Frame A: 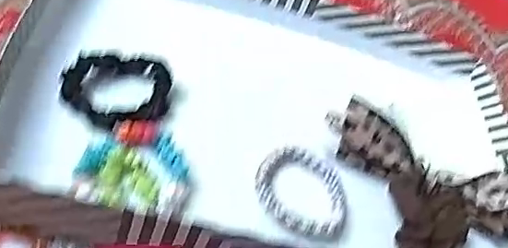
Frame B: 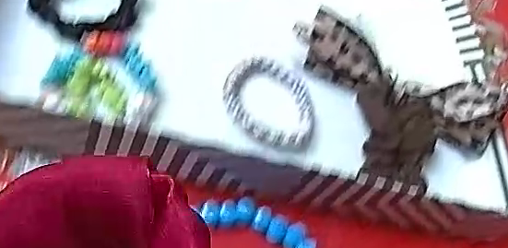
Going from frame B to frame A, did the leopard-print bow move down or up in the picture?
Down
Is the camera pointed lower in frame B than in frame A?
Yes
